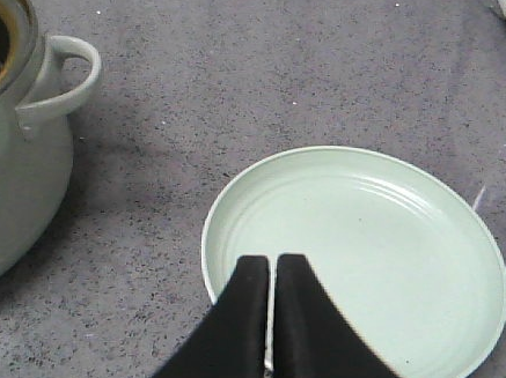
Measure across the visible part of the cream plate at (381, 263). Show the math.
Physical size: about 19.6 cm
Edges: (221, 192), (505, 318)
Size in the image = sqrt((505 - 221)^2 + (318 - 192)^2) = 311 px
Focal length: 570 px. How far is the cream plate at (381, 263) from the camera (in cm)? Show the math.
Distance = focal length * physical size / size in the image = 570 * 19.6 / 311 = 35.9 cm
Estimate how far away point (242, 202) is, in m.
0.407
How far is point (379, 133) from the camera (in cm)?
50.3
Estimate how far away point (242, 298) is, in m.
0.095
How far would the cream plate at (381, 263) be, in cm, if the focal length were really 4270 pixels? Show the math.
Distance = focal length * physical size / size in the image = 4270 * 19.6 / 311 = 269.1 cm
